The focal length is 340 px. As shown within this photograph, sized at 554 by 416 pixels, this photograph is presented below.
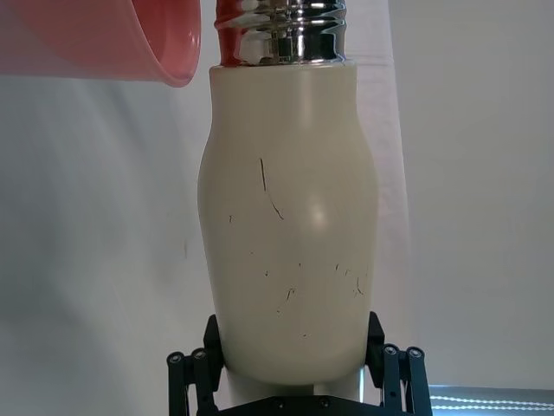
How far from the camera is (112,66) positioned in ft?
0.326

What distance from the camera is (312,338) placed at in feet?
0.435

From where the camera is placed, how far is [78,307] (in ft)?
0.609

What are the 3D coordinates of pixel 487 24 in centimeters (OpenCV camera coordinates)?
(42.3, -38.4, 68.7)

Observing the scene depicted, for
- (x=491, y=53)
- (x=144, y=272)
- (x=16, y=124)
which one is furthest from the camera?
(x=491, y=53)

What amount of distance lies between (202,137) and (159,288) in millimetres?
216

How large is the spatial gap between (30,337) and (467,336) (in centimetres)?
76.9

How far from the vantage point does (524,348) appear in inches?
27.19

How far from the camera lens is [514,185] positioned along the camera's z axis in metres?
0.687

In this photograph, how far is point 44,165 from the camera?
162 millimetres

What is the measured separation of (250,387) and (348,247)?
0.253ft

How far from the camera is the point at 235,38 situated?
10.2 cm

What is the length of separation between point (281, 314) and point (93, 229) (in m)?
0.136

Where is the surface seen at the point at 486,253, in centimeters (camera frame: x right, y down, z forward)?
(42.6, 8.2, 69.5)

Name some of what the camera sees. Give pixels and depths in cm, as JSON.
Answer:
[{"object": "thermos", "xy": [290, 225], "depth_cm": 11.1}, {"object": "cup lid", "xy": [131, 48], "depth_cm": 9.1}]

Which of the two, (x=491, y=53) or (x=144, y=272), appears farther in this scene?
(x=491, y=53)

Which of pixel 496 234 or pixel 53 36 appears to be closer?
pixel 53 36

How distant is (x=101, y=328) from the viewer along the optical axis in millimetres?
208
